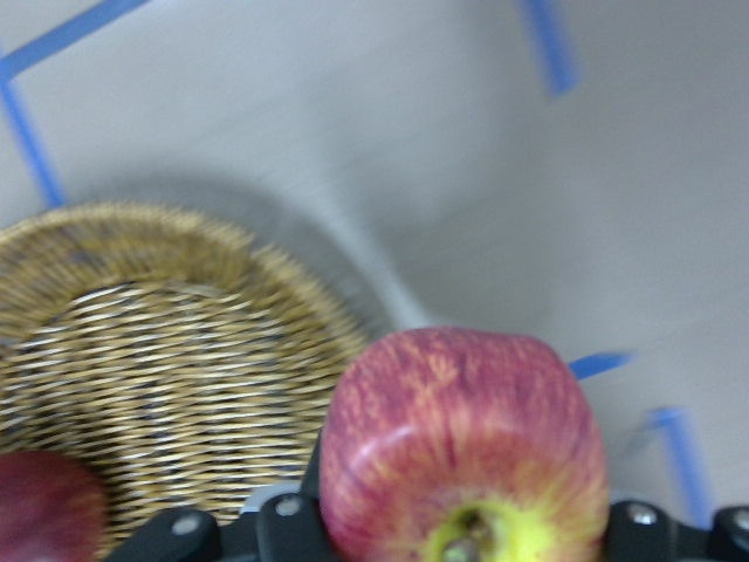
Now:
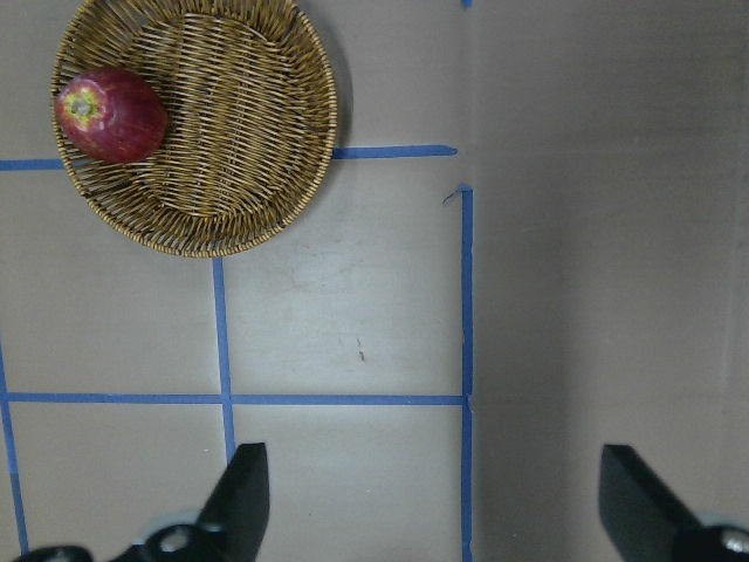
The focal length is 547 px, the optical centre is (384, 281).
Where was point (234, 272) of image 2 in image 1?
out of view
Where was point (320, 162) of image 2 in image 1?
hidden
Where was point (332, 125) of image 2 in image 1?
hidden
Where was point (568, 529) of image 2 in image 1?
out of view
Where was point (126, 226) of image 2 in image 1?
out of view
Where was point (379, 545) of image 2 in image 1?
out of view
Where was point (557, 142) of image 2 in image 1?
out of view
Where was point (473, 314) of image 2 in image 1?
out of view
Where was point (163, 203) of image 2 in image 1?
out of view
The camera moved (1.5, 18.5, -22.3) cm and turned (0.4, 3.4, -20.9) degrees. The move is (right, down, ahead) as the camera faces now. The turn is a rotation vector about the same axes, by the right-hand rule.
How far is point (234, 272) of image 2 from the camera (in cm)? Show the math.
Same point in image 1: out of view, so can't triangulate
Depth by eye ≈ 51.1 cm
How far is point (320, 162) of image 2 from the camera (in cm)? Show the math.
Same point in image 1: hidden, so can't triangulate
Depth by eye ≈ 45.5 cm
